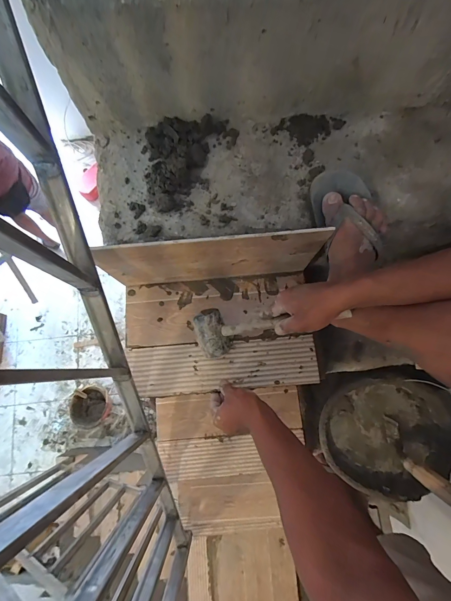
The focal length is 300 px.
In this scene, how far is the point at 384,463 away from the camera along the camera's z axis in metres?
0.675

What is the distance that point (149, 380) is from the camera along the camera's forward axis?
61.7 cm

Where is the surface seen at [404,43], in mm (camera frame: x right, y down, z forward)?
(269, -385, 446)

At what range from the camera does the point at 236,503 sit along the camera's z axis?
99.7cm

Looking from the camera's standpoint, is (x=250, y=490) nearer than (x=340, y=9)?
No

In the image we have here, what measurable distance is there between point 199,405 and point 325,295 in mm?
553

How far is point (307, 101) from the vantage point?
52.6 centimetres

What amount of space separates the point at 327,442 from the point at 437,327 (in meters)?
0.430

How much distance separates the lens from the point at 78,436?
7.628 feet

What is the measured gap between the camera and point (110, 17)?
38.4 cm

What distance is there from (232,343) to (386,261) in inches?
16.16

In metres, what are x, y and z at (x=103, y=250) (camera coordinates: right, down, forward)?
(-0.189, -0.077, 0.461)

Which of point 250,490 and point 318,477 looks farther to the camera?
point 250,490

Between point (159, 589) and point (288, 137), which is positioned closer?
point (288, 137)

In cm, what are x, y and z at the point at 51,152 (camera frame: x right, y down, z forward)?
(-21.1, -17.9, 36.0)

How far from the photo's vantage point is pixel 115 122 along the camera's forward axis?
53.8cm

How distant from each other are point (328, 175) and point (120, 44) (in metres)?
0.359

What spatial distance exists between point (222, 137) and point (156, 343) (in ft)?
1.406

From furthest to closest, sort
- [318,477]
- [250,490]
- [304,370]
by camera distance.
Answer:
[250,490] > [304,370] > [318,477]

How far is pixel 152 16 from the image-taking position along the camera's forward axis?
383 mm

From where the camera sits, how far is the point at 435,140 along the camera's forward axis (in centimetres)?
54.4

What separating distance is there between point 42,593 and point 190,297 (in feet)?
2.778

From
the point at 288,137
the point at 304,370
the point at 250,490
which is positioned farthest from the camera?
the point at 250,490
